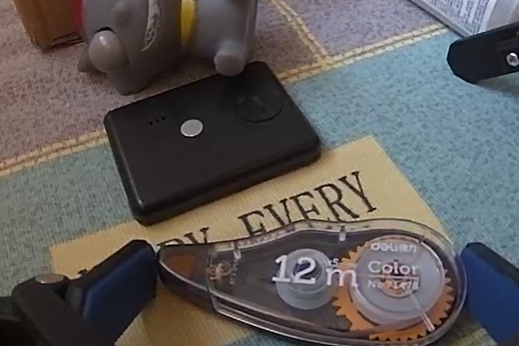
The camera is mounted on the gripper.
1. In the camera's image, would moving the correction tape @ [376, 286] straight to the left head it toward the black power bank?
yes
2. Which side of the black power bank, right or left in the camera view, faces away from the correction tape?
left
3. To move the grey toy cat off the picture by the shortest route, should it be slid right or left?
left
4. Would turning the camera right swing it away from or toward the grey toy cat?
away from
